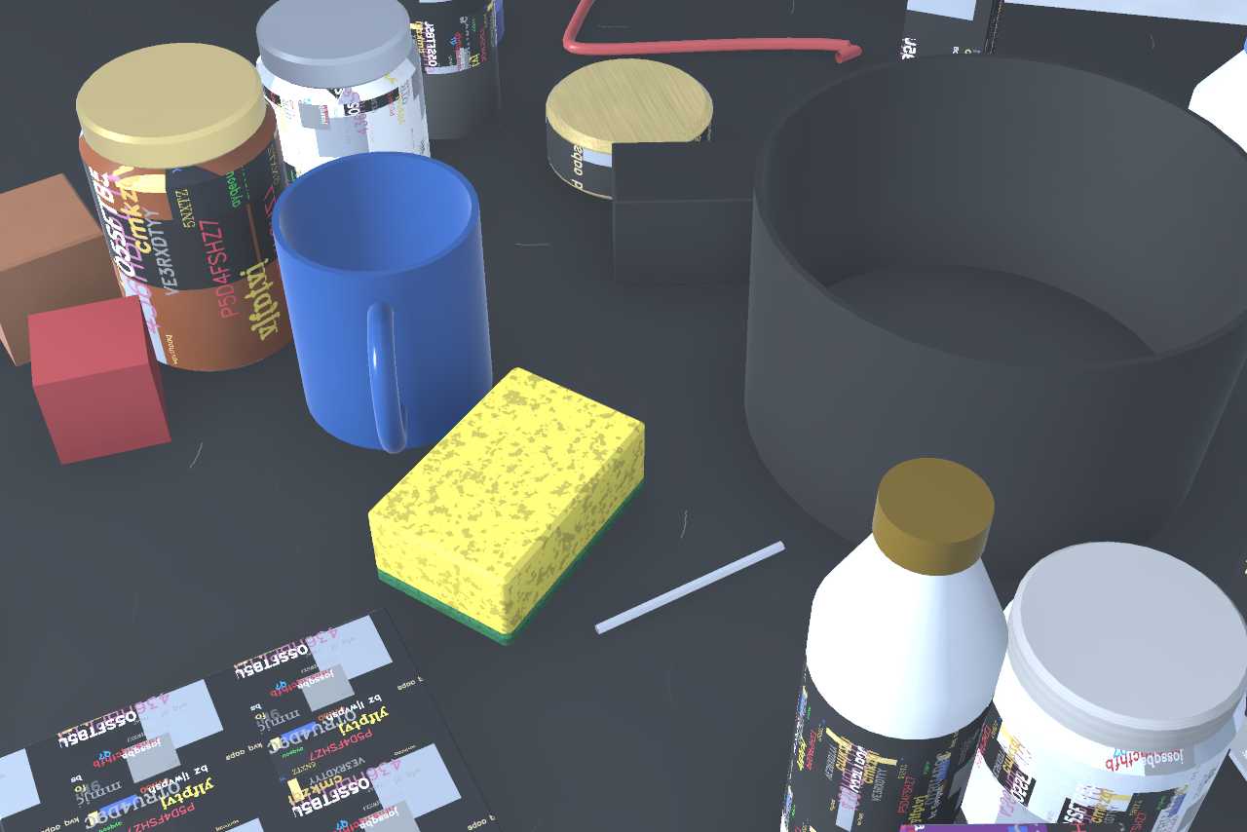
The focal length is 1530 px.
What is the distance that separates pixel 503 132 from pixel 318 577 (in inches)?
12.21

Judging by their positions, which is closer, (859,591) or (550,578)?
(859,591)

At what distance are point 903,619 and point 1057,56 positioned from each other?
559 millimetres

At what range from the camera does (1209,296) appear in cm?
63.8

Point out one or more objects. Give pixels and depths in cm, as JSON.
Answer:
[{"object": "jar", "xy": [190, 199], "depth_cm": 61.0}]

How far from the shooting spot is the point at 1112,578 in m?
0.45

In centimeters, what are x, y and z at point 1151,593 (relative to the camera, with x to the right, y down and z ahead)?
(15.5, 5.2, 45.0)

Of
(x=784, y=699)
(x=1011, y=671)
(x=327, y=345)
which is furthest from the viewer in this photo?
(x=327, y=345)

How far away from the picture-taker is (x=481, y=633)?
57.9 cm

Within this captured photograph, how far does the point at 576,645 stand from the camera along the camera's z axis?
1.886 ft

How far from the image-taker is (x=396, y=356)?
611 mm

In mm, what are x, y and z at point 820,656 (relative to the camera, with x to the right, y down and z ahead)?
(55, 67, 429)

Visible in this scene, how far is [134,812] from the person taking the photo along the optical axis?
497 mm

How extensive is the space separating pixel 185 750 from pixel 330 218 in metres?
0.24

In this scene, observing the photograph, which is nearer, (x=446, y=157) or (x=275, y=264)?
(x=275, y=264)

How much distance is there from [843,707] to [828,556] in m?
0.18

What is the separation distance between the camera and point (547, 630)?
0.58m

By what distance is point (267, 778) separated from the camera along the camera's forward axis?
0.51 metres
